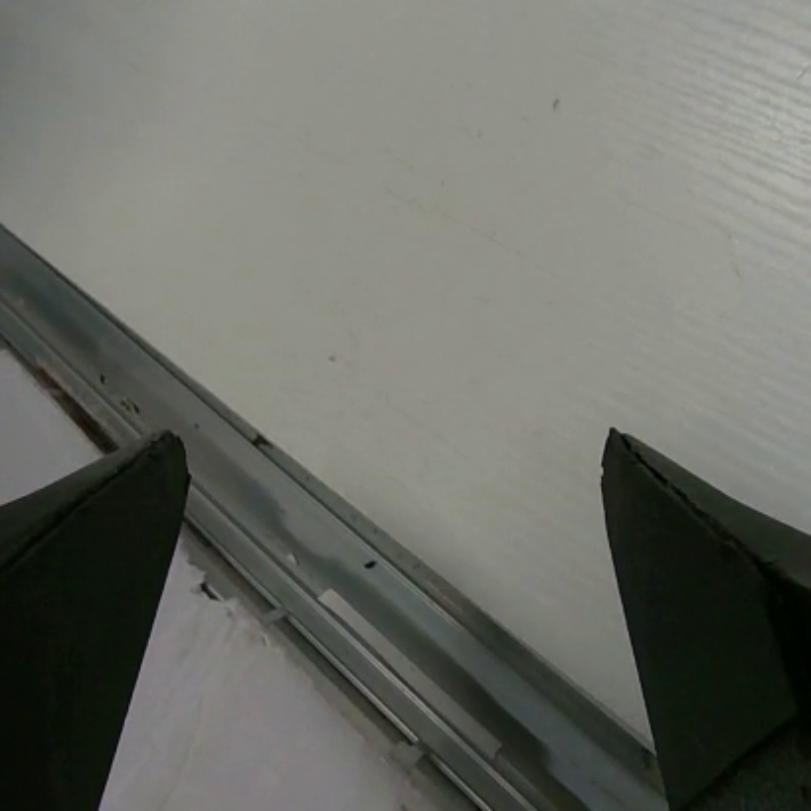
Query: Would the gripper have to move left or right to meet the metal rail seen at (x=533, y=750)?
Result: Right
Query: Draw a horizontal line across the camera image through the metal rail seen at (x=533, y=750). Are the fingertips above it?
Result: Yes
